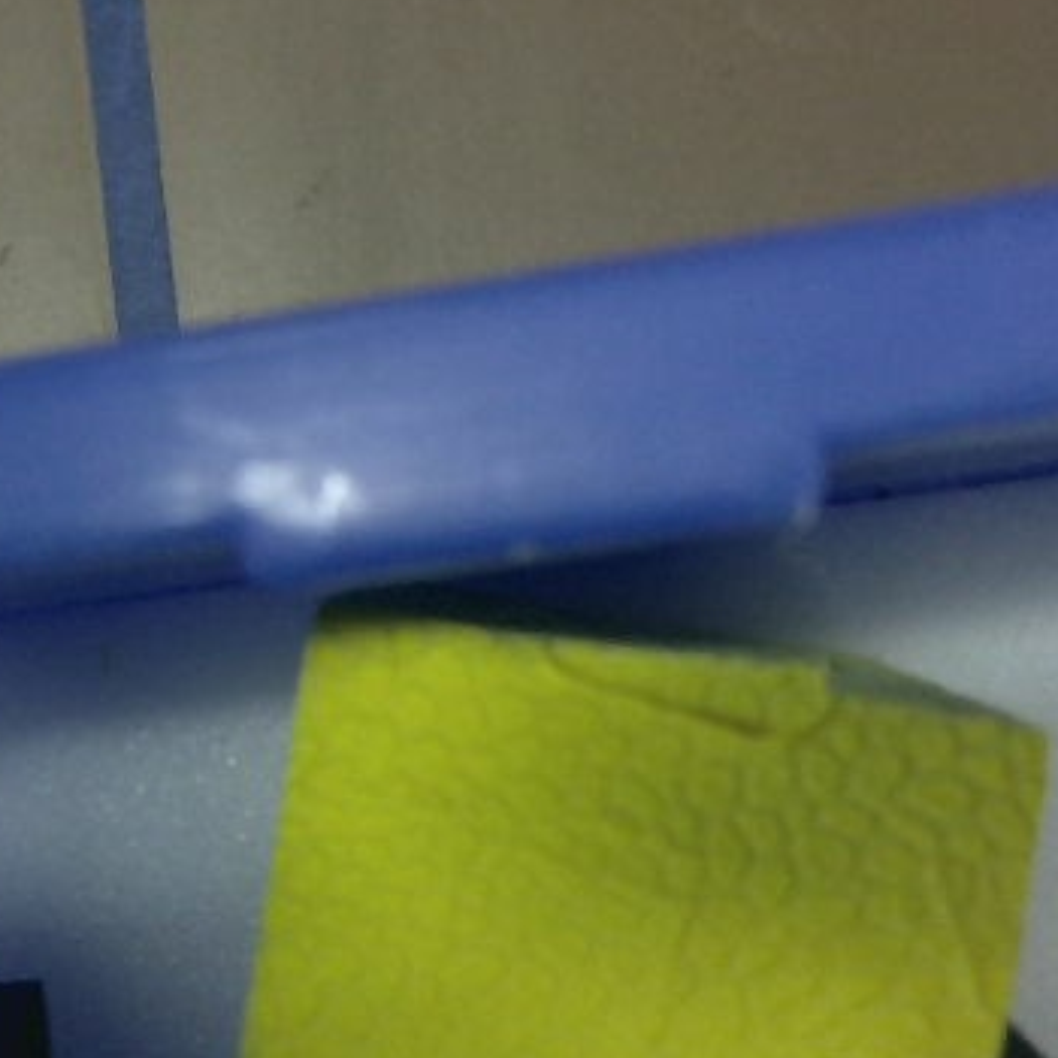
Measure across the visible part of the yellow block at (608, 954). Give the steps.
True span ≈ 6.0 cm
Edges: (263, 920), (1012, 995)
Span in pixels = √((1012 - 263)² + (995 - 920)²) = 753 px
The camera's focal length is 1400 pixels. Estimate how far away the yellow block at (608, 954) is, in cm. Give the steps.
Depth = focal length × true span / span in pixels = 1400 × 6.0 / 753 = 11.2 cm
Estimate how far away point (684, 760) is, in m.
0.114
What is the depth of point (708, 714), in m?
0.114
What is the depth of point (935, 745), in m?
0.111
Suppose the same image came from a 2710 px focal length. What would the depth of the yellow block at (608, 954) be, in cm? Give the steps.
Depth = focal length × true span / span in pixels = 2710 × 6.0 / 753 = 21.6 cm
